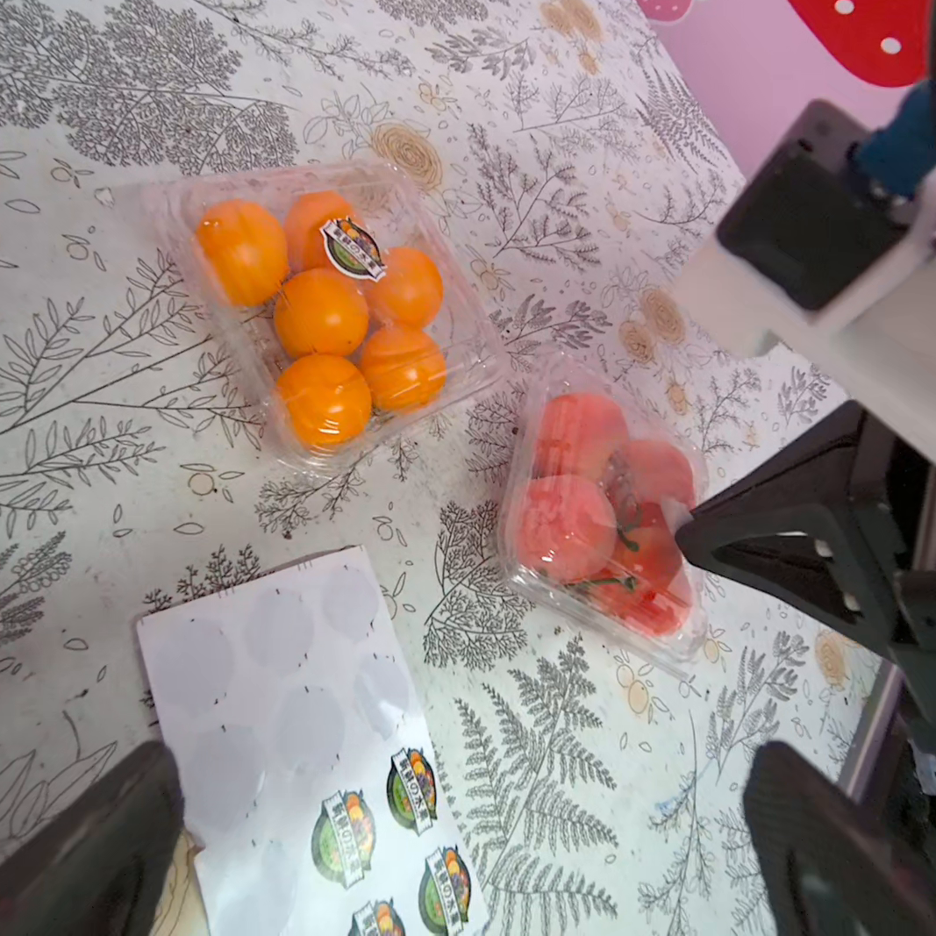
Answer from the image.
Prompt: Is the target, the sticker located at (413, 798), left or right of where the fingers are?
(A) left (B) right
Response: (A)

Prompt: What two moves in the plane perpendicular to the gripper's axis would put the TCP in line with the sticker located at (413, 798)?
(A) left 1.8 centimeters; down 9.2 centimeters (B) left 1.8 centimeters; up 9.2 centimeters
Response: (A)

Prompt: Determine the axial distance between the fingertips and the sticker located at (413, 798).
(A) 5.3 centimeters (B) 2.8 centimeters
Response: (A)

